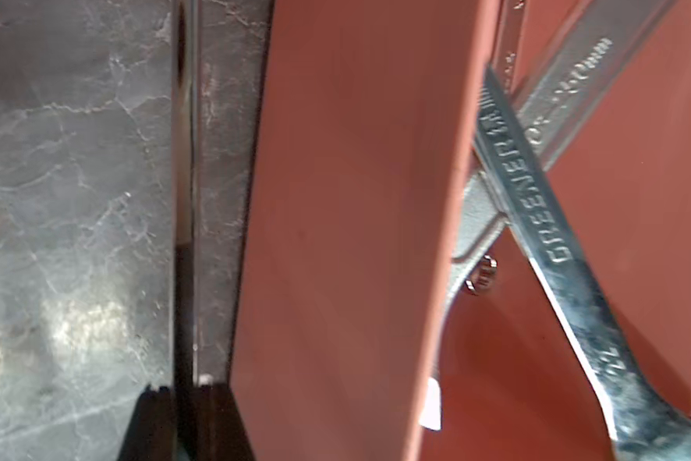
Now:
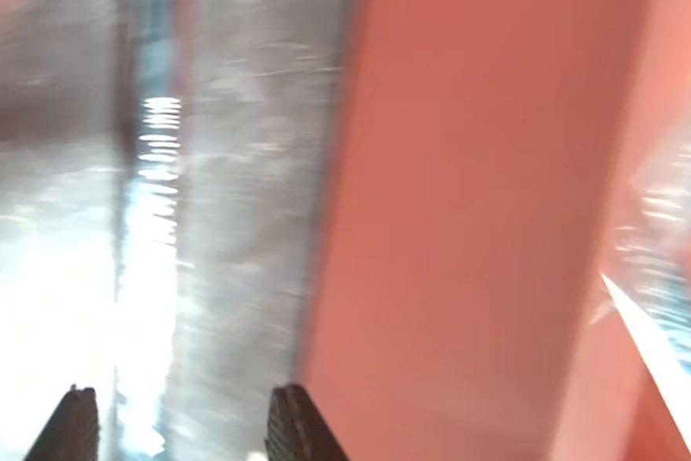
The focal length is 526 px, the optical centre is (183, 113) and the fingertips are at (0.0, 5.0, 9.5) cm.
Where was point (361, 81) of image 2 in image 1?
[275, 35]
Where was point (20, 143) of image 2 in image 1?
out of view
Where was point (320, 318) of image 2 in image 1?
[248, 249]
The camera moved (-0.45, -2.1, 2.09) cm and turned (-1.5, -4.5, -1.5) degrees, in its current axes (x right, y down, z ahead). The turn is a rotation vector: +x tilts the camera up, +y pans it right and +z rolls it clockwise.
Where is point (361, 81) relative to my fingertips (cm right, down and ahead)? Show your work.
In image 1: (275, 35)
Lens distortion: small, but non-square pixels can throw off triangulation
Depth ≈ 15.4 cm
Right of the camera = (x − centre x) × depth ÷ focal length = (361 − 183) × 15.4 ÷ 526 = 5.2 cm
Down from the camera = (y − centre y) × depth ÷ focal length = (81 − 113) × 15.4 ÷ 526 = -0.9 cm
From the fingertips = (right, down, depth) − fingertips = (5.2, -0.9, 15.4) − (0.0, 5.0, 9.5) = (5.2, -5.9, 5.9) cm
Between the fingers? no
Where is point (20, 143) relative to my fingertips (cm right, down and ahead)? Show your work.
In image 1: out of view, so can't triangulate
Depth ≈ 13.1 cm
Right of the camera = (x − centre x) × depth ÷ focal length = (20 − 183) × 13.1 ÷ 526 = -4.1 cm
Down from the camera = (y − centre y) × depth ÷ focal length = (143 − 113) × 13.1 ÷ 526 = 0.7 cm
From the fingertips = (right, down, depth) − fingertips = (-4.1, 0.7, 13.1) − (0.0, 5.0, 9.5) = (-4.1, -4.3, 3.6) cm
Between the fingers? no
